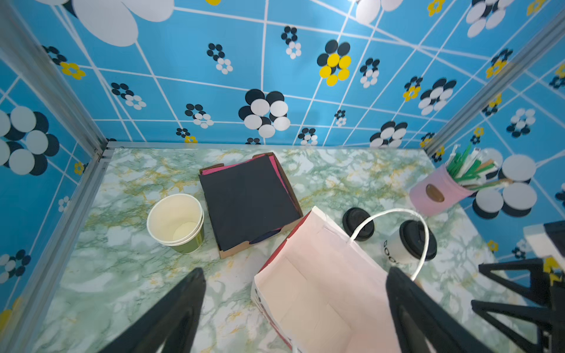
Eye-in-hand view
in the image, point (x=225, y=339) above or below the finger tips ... below
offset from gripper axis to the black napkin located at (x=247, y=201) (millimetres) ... left by 111, down by 212
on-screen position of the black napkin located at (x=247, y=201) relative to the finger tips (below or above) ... above
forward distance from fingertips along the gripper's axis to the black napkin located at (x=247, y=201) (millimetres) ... 345
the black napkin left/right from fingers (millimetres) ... left by 111
